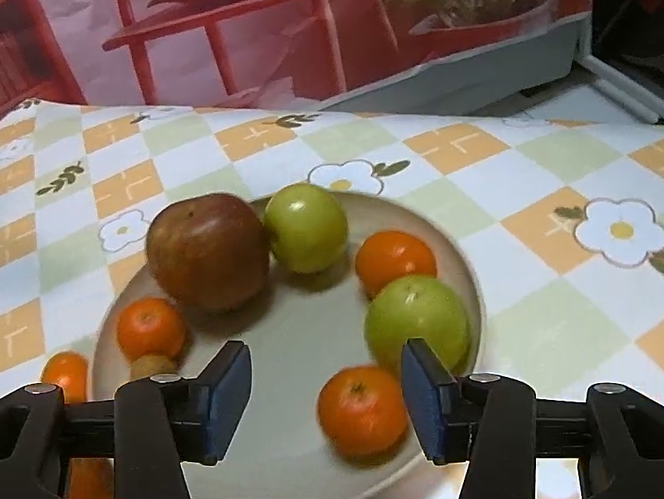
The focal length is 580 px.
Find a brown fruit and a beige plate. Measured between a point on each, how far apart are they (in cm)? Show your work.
Brown fruit: pixel (208, 248), depth ≈ 27.5 cm
Beige plate: pixel (303, 331), depth ≈ 29.0 cm
Gap across the image ≈ 6.2 cm
Depth gap = 29.0 - 27.5 = 1.5 cm
Total distance = √(gap across the image² + depth gap²) = √(6.2² + 1.5²) = 6.4 cm
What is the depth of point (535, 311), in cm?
27.2
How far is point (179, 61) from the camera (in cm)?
88.1
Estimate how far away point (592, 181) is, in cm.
33.1
